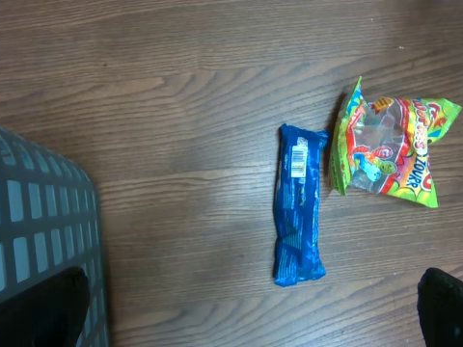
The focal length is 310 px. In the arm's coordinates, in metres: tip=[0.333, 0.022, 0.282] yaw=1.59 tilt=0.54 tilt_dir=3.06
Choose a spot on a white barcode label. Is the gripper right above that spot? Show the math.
White barcode label: at (300, 149)
Where the gripper would land: (233, 221)
Error right in the image ≈ 0.076 m
Error up in the image ≈ 0.085 m
Image right, in the arm's axes = (cos(yaw), sin(yaw)) = (cos(1.59), sin(1.59)) = (-0.019, 1.000)
Image up, in the arm's axes = (-sin(yaw), cos(yaw)) = (-1.000, -0.019)
Move = error right × image right + error up × image up = 0.076 × (-0.019, 1.000) + 0.085 × (-1.000, -0.019) = (-0.086, 0.074) m
New position = tip + move = (0.333, 0.022) + (-0.086, 0.074) = (0.247, 0.096) m
Length of the move = √((-0.086)² + 0.074²) = 0.113 m
Lined up (within 0.02 m)? 0.113 ≥ 0.02, so no
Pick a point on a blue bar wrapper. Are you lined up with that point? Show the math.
Blue bar wrapper: at (298, 266)
Where the gripper would land: (233, 221)
Error right in the image ≈ 0.074 m
Error up in the image ≈ -0.047 m
Image right, in the arm's axes = (cos(yaw), sin(yaw)) = (cos(1.59), sin(1.59)) = (-0.019, 1.000)
Image up, in the arm's axes = (-sin(yaw), cos(yaw)) = (-1.000, -0.019)
Move = error right × image right + error up × image up = 0.074 × (-0.019, 1.000) + (-0.047) × (-1.000, -0.019) = (0.046, 0.075) m
New position = tip + move = (0.333, 0.022) + (0.046, 0.075) = (0.379, 0.097) m
Length of the move = √(0.046² + 0.075²) = 0.088 m
Lined up (within 0.02 m)? 0.088 ≥ 0.02, so no
